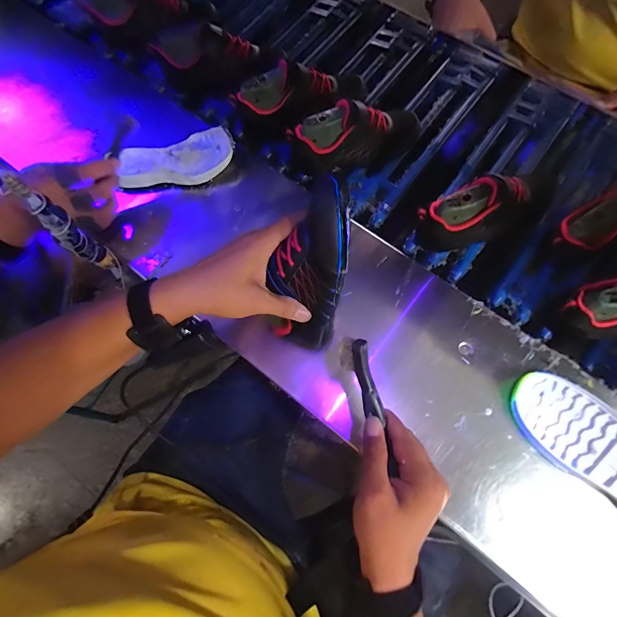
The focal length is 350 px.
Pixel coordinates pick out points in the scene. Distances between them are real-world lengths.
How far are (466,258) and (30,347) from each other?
0.519m

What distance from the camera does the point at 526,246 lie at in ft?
1.652

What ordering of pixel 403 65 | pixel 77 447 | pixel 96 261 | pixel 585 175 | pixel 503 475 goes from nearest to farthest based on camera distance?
pixel 503 475
pixel 96 261
pixel 585 175
pixel 403 65
pixel 77 447

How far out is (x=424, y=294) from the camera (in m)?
0.464

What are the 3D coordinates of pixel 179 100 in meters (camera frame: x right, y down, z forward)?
(-0.236, -0.381, 0.632)

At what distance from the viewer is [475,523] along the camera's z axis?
390 mm

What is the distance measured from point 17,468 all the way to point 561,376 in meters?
1.368

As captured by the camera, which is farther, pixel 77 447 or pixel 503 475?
pixel 77 447

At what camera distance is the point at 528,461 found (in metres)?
0.399

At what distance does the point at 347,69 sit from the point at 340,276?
1.620 feet

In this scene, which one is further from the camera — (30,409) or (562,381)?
(562,381)

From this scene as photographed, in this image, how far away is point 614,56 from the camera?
519 mm

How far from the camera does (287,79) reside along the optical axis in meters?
0.500

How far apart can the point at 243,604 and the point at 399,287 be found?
368 mm

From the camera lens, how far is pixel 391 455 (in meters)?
0.327

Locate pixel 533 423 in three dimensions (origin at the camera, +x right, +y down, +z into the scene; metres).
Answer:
(0.257, 0.130, 0.407)

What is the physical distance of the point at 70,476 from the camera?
1.082 metres

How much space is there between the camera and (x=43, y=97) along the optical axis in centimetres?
55.4

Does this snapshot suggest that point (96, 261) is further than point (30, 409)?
Yes

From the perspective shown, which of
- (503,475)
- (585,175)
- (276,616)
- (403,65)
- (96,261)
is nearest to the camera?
(276,616)

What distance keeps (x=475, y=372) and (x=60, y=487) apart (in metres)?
1.230

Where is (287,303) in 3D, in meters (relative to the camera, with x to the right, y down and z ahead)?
(-0.021, -0.006, 0.352)

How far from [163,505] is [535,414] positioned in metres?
0.453
